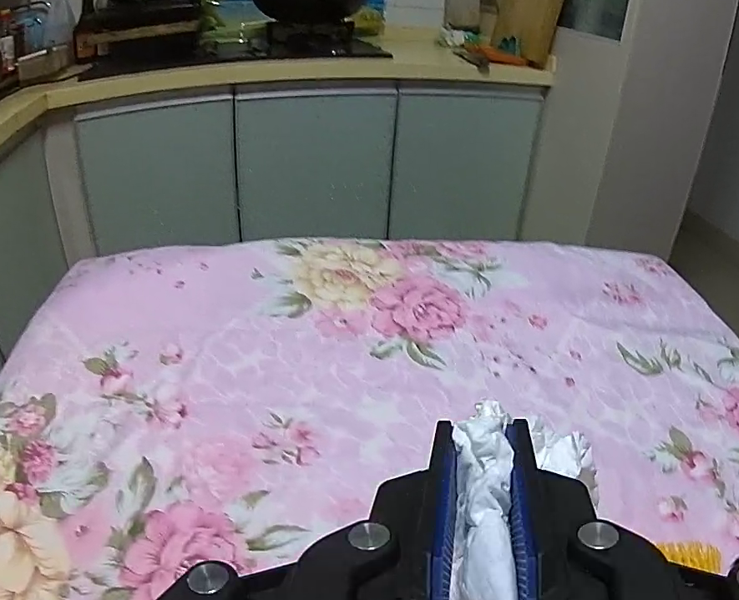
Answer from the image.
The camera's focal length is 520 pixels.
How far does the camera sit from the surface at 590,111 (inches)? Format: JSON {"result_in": 40.1}
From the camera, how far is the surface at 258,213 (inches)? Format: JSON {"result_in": 46.1}
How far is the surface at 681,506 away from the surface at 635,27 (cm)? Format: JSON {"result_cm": 95.1}
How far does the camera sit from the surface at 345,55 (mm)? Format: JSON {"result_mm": 1091}
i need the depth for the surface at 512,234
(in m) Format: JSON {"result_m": 1.392}
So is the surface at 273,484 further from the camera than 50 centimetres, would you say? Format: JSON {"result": false}
